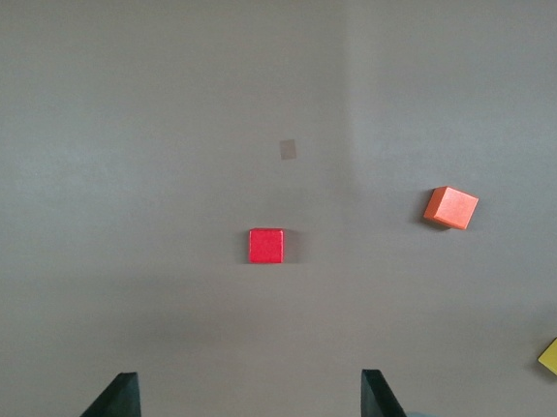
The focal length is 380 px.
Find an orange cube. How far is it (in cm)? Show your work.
Location: (450, 208)
Edges: (430, 199), (471, 215)
Span in the image = √((471 - 430)² + (215 - 199)²) = 44 px
Actual span ≈ 6.1 cm
Distance = focal length · actual span / span in the image = 380 · 6.1 / 44 = 52.7 cm
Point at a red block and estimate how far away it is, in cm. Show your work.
Location: (265, 241)
Edges: (249, 245), (283, 245)
Span in the image = 283 - 249 = 34 px
Actual span ≈ 5.0 cm
Distance = focal length · actual span / span in the image = 380 · 5.0 / 34 = 55.9 cm
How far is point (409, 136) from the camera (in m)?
0.572
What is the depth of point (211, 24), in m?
0.573
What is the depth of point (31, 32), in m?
0.588
